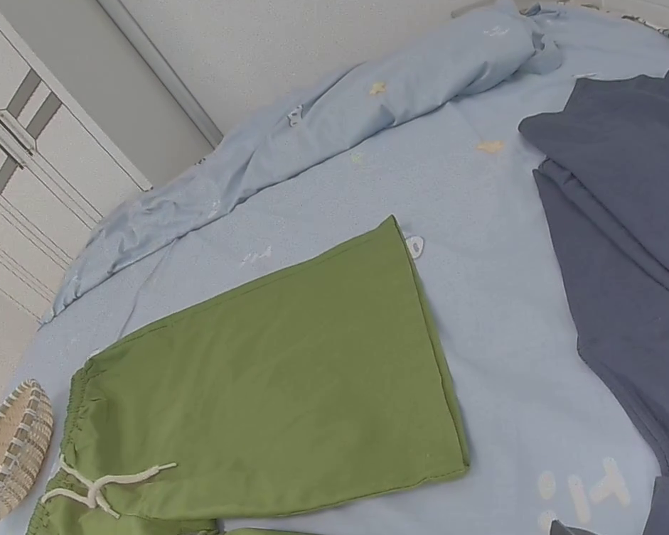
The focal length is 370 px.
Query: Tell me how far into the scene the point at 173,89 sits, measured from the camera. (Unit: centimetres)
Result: Its depth is about 162.8 cm.
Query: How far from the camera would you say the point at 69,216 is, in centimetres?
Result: The camera is 150.0 cm from the point at 69,216.
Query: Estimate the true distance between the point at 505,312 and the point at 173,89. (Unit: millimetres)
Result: Roughly 1846 mm in a straight line.
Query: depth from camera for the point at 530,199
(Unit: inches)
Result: Its depth is about 12.6 in.
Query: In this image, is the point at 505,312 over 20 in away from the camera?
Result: No.
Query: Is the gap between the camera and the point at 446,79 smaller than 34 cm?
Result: No.
